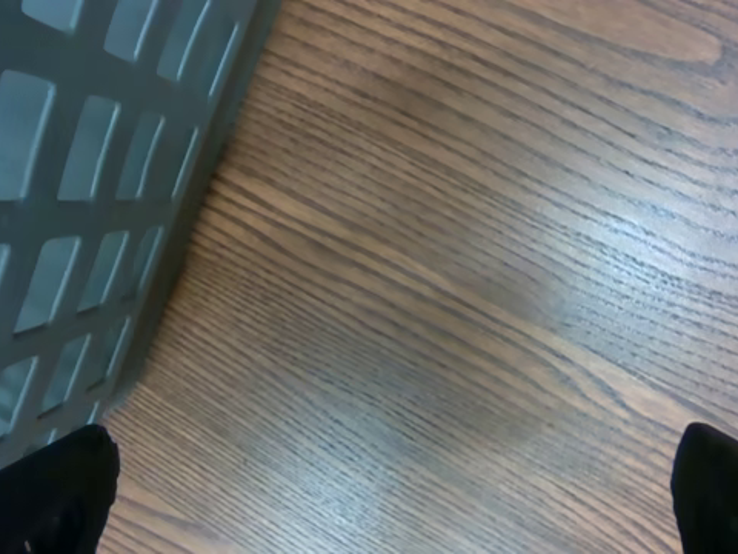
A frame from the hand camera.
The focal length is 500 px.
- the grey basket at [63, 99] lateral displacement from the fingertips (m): left by 0.08
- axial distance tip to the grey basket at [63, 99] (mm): 58
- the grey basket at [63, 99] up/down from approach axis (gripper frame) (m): up by 0.06
